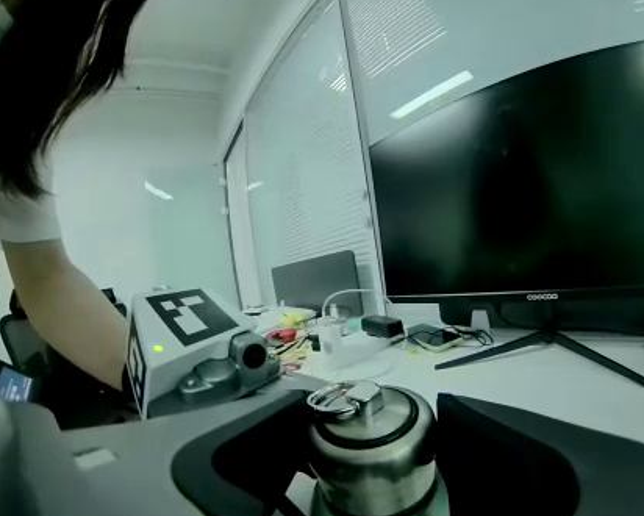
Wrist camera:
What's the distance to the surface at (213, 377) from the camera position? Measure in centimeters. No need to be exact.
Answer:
13
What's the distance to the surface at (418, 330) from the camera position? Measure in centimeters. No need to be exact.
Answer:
49
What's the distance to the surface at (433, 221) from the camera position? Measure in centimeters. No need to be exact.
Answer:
38
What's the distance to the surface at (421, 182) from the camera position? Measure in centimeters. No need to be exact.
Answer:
40
